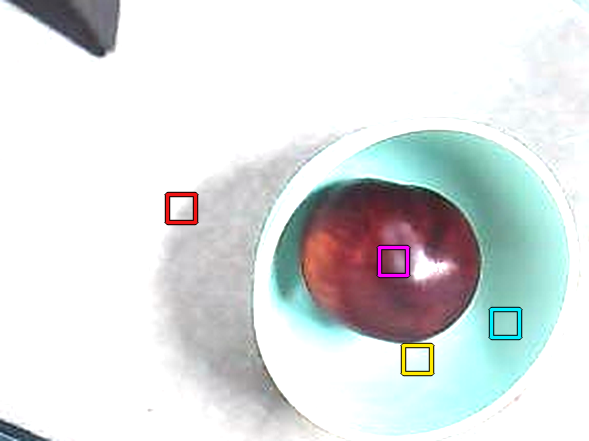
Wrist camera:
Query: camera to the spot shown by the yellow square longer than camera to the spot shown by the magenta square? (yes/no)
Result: Yes.
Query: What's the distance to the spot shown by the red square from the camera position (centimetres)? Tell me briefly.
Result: Roughly 34.7 centimetres from the viewpoint.
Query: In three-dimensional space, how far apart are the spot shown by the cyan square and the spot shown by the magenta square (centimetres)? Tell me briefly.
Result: That's roughly 6.7 centimetres.
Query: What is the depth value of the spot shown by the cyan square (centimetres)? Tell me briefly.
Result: It's 35.0 centimetres away.
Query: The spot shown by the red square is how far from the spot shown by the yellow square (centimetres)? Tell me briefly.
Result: Just about 11.1 centimetres.
